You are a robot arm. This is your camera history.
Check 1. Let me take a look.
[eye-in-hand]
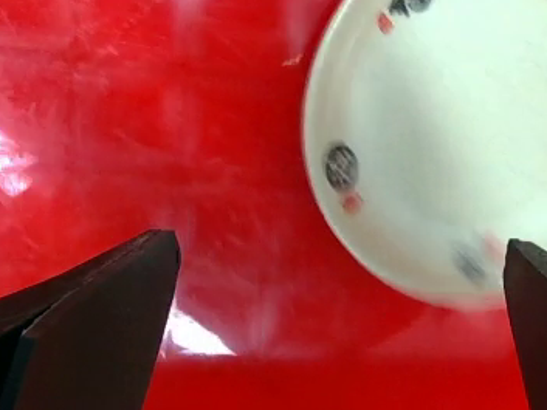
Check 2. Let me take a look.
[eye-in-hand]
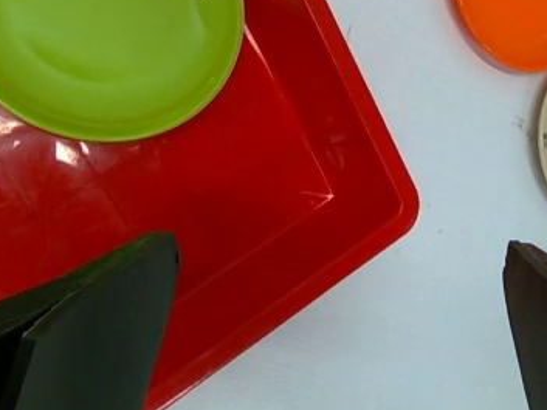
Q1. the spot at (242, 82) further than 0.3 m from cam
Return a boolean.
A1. true

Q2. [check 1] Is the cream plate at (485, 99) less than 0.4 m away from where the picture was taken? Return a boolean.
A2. true

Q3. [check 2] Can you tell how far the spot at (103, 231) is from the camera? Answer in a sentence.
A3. In camera coordinates, the spot at (103, 231) has a depth of 0.361 m.

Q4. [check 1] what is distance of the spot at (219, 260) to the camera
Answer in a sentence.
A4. The scene depth at the spot at (219, 260) is 0.255 m.

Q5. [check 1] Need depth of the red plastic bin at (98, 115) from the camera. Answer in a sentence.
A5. The picture puts the red plastic bin at (98, 115) at a depth of 0.233 m.

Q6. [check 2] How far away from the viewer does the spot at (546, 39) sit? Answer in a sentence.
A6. In camera coordinates, the spot at (546, 39) has a depth of 0.460 m.

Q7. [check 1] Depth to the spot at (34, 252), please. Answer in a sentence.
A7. From the lens, the spot at (34, 252) is about 0.248 m away.

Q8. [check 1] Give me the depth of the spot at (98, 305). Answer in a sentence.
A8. The spot at (98, 305) lies at roughly 0.114 m from the camera.

